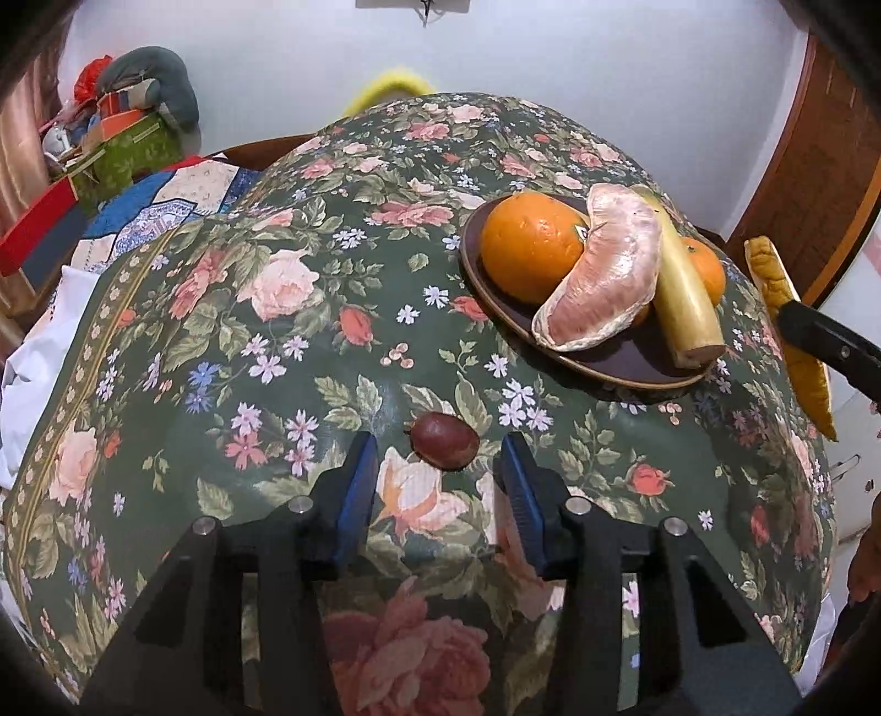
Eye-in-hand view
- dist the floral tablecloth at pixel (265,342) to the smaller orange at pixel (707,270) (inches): 10.3
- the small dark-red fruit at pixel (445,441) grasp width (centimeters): 2.7
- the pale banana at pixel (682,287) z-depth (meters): 0.145
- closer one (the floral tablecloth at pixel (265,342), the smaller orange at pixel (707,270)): floral tablecloth
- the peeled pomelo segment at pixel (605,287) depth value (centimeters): 14.1
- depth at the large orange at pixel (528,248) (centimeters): 15.5
